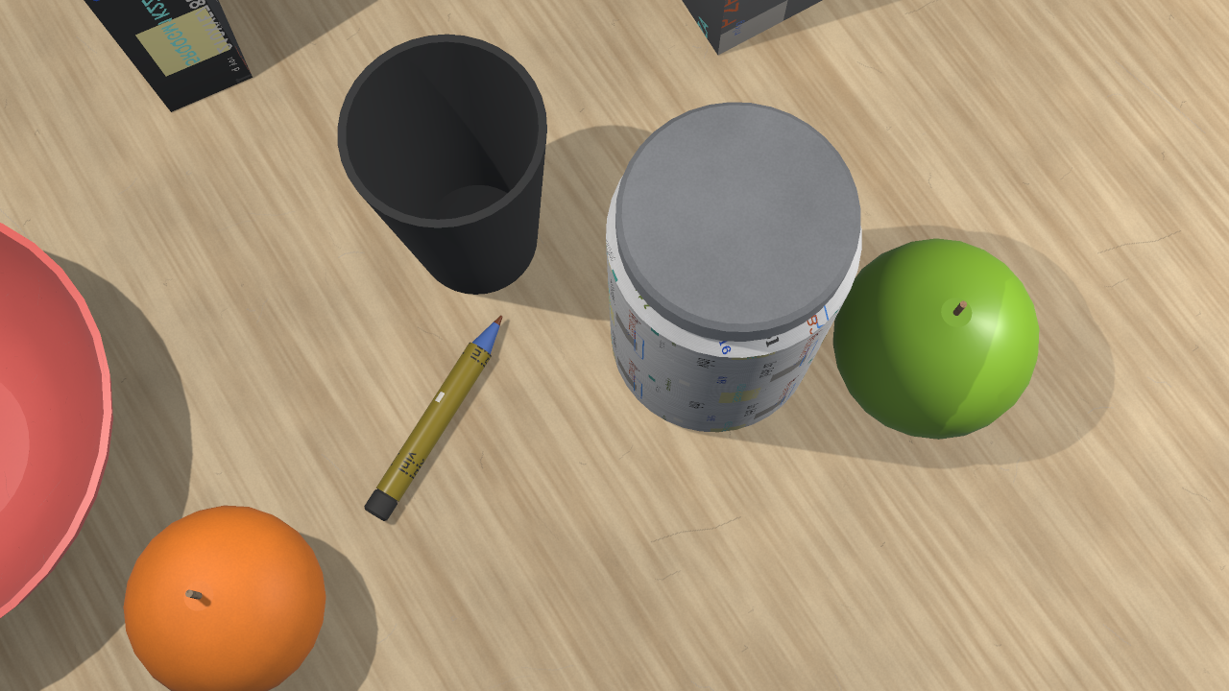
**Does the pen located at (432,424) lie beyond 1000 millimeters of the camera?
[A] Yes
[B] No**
[B]

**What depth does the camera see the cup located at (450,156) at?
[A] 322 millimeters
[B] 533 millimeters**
[B]

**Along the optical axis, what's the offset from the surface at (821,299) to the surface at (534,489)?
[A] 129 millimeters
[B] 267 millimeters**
[A]

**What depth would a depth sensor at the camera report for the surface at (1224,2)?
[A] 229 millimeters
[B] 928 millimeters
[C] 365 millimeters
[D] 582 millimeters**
[D]

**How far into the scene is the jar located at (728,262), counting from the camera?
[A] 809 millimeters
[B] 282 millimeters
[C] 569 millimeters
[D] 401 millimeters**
[D]

